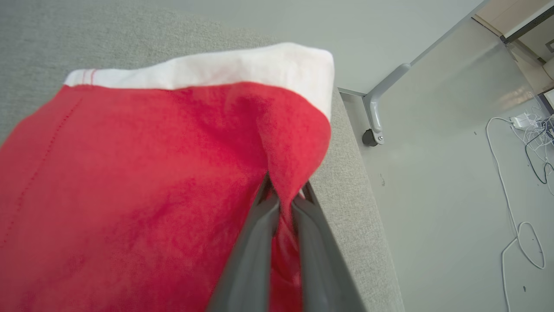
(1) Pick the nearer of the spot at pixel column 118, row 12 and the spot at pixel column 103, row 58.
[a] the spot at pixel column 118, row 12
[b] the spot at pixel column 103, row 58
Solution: [b] the spot at pixel column 103, row 58
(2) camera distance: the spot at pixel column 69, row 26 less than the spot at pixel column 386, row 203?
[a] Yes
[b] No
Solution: [a] Yes
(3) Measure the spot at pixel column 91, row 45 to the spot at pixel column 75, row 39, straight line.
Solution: 1.2 cm
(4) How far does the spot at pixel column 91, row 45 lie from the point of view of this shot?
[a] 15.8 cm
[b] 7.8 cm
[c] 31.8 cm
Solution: [a] 15.8 cm
